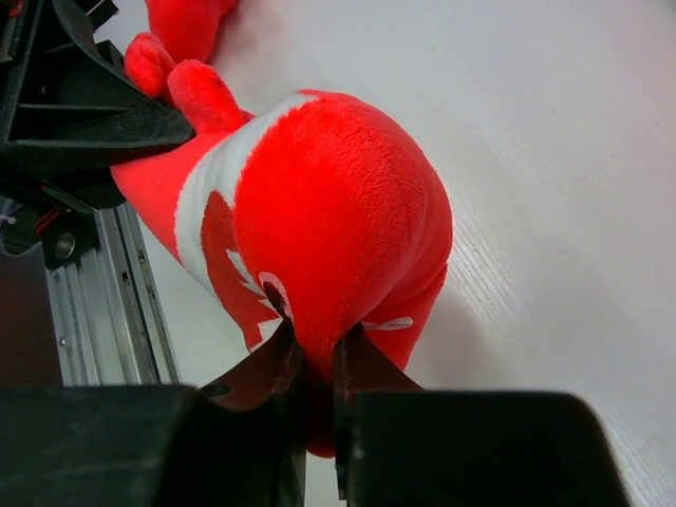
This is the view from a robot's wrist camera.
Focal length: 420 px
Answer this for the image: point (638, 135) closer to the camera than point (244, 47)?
yes
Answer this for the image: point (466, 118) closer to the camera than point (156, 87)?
no
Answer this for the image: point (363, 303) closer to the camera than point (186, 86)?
yes
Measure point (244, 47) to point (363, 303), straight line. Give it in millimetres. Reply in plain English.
roughly 435 millimeters
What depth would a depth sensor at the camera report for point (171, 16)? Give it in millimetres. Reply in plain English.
403 millimeters or so.
